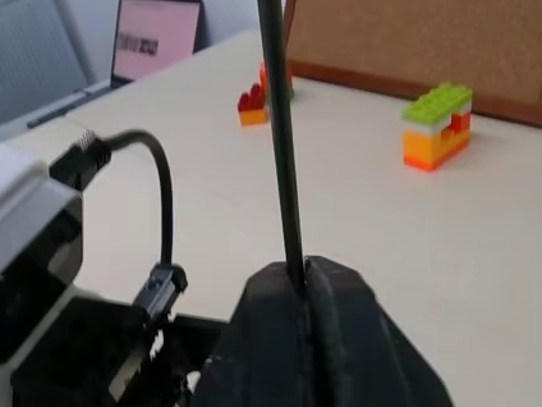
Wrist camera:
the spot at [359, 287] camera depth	79 mm
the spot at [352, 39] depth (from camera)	647 mm
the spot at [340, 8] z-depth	670 mm
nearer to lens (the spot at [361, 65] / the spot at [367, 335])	the spot at [367, 335]
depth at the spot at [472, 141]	499 mm
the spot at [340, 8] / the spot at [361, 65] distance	89 mm
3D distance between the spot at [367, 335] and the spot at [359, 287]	11 mm
